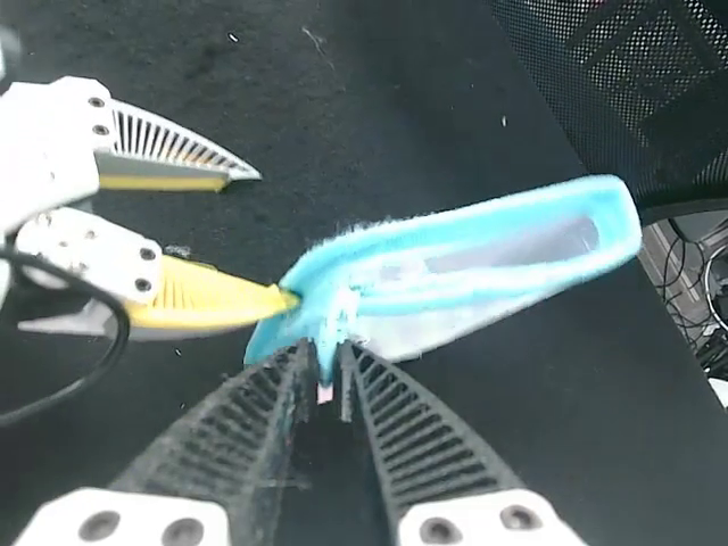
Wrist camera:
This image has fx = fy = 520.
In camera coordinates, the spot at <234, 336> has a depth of 35 cm.
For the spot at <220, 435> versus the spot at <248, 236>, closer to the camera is the spot at <220, 435>.
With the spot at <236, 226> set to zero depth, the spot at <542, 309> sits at 7 cm.
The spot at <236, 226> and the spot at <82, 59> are 16 cm apart.
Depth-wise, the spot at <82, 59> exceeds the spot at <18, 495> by 9 cm.
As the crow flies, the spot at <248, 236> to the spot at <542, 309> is 25 cm.
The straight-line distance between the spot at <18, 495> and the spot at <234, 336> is 15 cm.
